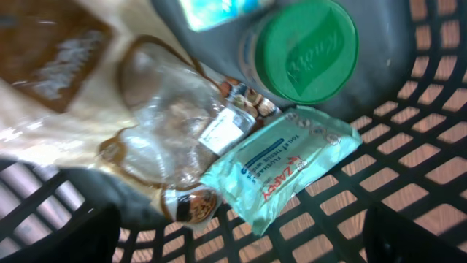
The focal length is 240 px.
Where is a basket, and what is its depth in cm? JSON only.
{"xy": [407, 163], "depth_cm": 18.0}
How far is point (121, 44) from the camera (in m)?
0.161
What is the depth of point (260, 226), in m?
0.180
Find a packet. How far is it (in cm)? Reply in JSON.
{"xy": [282, 158], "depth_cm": 19.4}
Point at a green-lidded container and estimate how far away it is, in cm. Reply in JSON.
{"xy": [299, 47], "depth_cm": 14.9}
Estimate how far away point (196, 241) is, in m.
0.209
